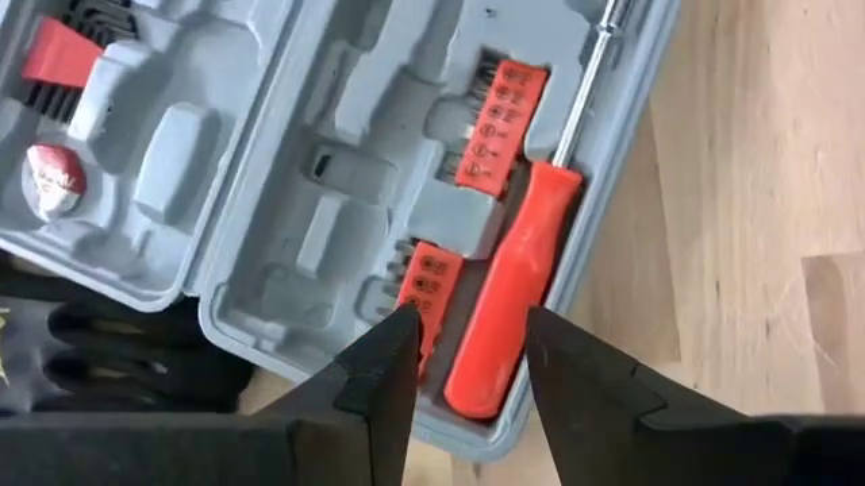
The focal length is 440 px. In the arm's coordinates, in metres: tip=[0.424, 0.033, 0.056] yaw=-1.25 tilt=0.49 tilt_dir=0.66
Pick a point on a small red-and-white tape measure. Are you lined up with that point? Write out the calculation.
Small red-and-white tape measure: at (54, 178)
Where the gripper would land: (486, 316)
Offset right in the image ≈ -0.182 m
Offset up in the image ≈ 0.056 m
Image right, in the arm's axes = (cos(yaw), sin(yaw)) = (cos(-1.25), sin(-1.25)) = (0.315, -0.949)
Image up, in the arm's axes = (-sin(yaw), cos(yaw)) = (0.949, 0.315)
Move = offset right × image right + offset up × image up = -0.182 × (0.315, -0.949) + 0.056 × (0.949, 0.315) = (-0.004, 0.190) m
Goal = tip + move = (0.424, 0.033) + (-0.004, 0.190) = (0.420, 0.223) m
Distance to move = √((-0.004)² + 0.190²) = 0.190 m
Lined up (within 0.02 m)? 0.190 ≥ 0.02, so no
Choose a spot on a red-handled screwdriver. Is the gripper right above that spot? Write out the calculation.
Red-handled screwdriver: at (503, 317)
Where the gripper would land: (486, 316)
Offset right in the image ≈ 0.006 m
Offset up in the image ≈ -0.001 m
Image right, in the arm's axes = (cos(yaw), sin(yaw)) = (cos(-1.25), sin(-1.25)) = (0.315, -0.949)
Image up, in the arm's axes = (-sin(yaw), cos(yaw)) = (0.949, 0.315)
Move = offset right × image right + offset up × image up = 0.006 × (0.315, -0.949) + (-0.001) × (0.949, 0.315) = (0.001, -0.006) m
Goal = tip + move = (0.424, 0.033) + (0.001, -0.006) = (0.425, 0.027) m
Distance to move = √(0.001² + (-0.006)²) = 0.006 m
Lined up (within 0.02 m)? 0.006 < 0.02, so yes
